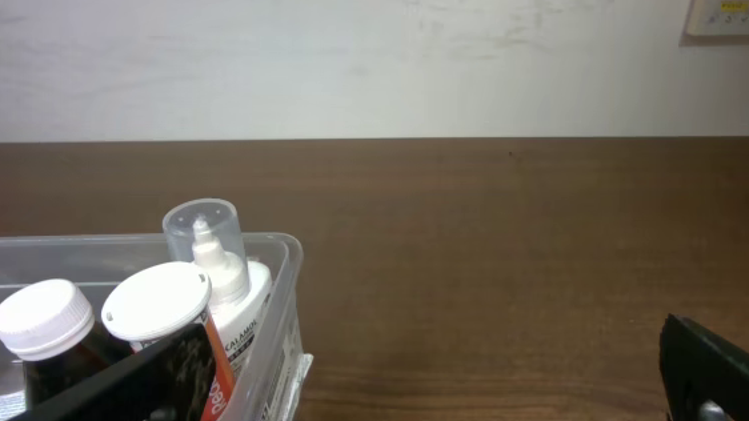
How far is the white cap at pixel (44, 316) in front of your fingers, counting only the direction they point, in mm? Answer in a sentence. The axial distance from the jaws to the white cap at pixel (44, 316) is 68 mm.
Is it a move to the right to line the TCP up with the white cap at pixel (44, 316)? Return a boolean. False
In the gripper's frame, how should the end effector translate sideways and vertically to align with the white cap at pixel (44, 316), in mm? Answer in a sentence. The sideways and vertical offset from the gripper's axis to the white cap at pixel (44, 316) is 157 mm left and 52 mm down.
